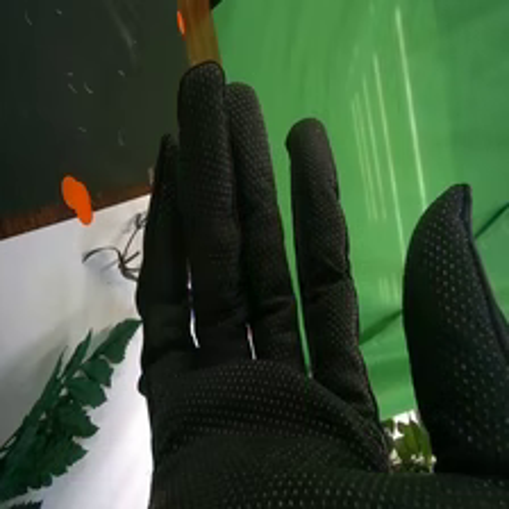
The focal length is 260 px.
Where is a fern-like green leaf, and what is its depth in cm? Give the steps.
Location: (71, 410)
Opposite edges: (42, 394), (97, 430)
Size in pixels = √((97 - 42)² + (430 - 394)²) = 66 px
Physical size ≈ 3.5 cm
Distance from the camera = focal length · physical size / size in pixels = 260 · 3.5 / 66 = 13.8 cm
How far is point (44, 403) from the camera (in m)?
0.127
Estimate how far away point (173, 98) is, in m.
0.311
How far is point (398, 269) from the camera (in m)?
1.234
